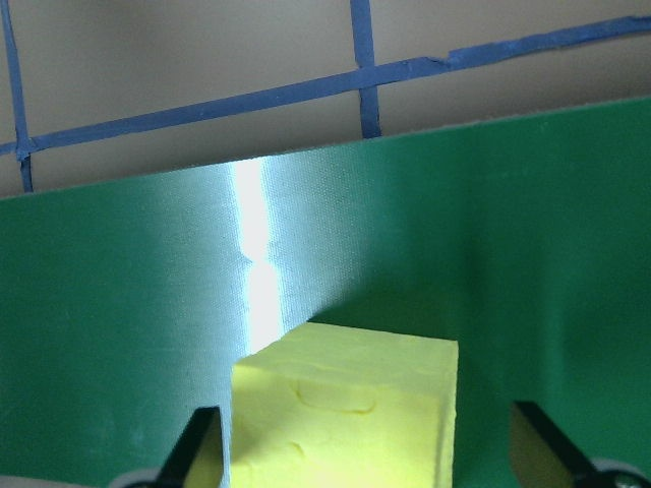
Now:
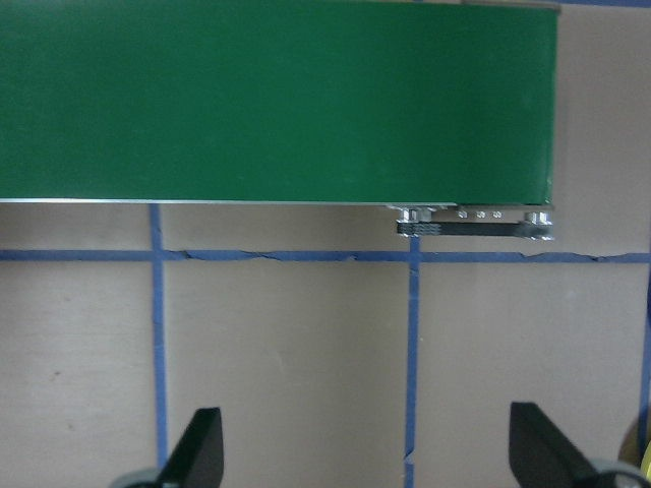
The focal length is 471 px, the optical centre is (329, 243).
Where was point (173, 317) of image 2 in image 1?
out of view
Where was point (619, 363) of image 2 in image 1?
out of view
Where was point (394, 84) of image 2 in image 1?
out of view
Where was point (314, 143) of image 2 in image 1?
out of view
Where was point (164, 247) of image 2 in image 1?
out of view
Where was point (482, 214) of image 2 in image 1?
out of view
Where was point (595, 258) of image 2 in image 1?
out of view
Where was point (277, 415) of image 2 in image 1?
out of view
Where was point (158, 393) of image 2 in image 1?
out of view
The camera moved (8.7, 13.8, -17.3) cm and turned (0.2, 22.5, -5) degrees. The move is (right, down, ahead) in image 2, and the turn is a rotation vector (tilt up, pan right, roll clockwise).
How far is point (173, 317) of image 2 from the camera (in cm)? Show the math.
Same point in image 1: out of view, so can't triangulate
Depth ≈ 44.1 cm
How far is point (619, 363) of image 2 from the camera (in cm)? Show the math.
Same point in image 1: out of view, so can't triangulate
Depth ≈ 47.1 cm
